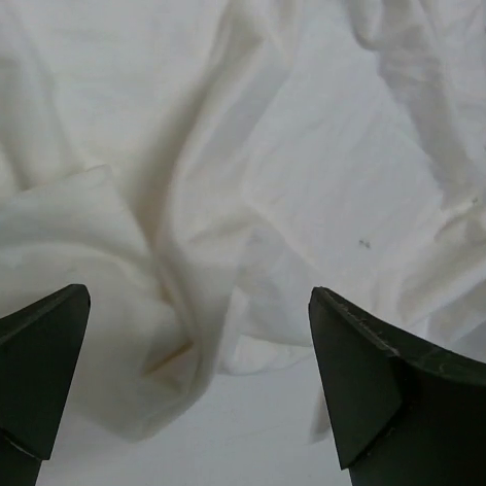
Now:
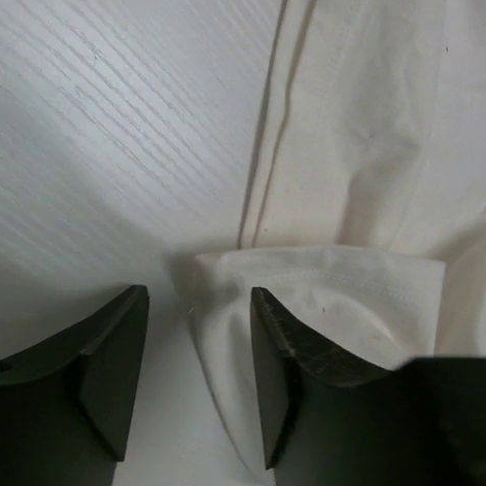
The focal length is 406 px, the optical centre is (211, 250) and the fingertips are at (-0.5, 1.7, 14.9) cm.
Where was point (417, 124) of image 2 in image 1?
out of view
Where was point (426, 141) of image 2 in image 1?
[23, 47]
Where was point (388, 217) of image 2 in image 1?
[36, 147]
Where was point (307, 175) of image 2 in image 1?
out of view
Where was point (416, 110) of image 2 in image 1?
out of view
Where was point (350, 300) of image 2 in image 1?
[39, 245]
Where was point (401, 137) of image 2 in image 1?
out of view
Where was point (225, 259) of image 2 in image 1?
out of view
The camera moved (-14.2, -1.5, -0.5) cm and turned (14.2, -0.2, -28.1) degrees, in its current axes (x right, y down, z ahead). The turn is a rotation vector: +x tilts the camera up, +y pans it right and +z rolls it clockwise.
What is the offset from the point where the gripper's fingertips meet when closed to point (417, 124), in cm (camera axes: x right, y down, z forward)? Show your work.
Match in image 1: out of view, so can't triangulate
Depth ≈ 18.2 cm
Right of the camera ≈ 9.4 cm
Down from the camera ≈ -5.7 cm
From the fingertips = (right, down, depth) − fingertips = (9.4, -5.7, 18.2) − (-0.5, 1.7, 14.9) = (9.9, -7.4, 3.3) cm
Would closing now pinch that exact spot? no
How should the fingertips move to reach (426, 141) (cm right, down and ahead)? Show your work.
Match in image 1: (23, 47)
Lens distortion: small
Corrected for the turn = (23, 47) rotated by (-14.2, 0.2, 28.1) degrees = (127, 102)
Parallax in x = 127 − 426 = -299 px
Pixels from centre = 127 − 211 = -84 px
Depth = (focal length × move right − pixels from centre × move ahead) / parallax = (406 × (-14.2) − (-84) × (-0.5)) / (-299) = (-5765.2 − 42) / (-299) = -5807.2 / (-299) = 19.4 cm
Right of the camera = (x − centre x) × depth / focal length = (426 − 211) × 19.4 / 406 = 10.3 cm
Down from the camera = (y − centre y) × depth / focal length = (141 − 250) × 19.4 / 406 = -5.2 cm
From the fingertips = (right, down, depth) − fingertips = (10.3, -5.2, 19.4) − (-0.5, 1.7, 14.9) = (10.8, -6.9, 4.5) cm
Would closing now pinch that exact spot? no
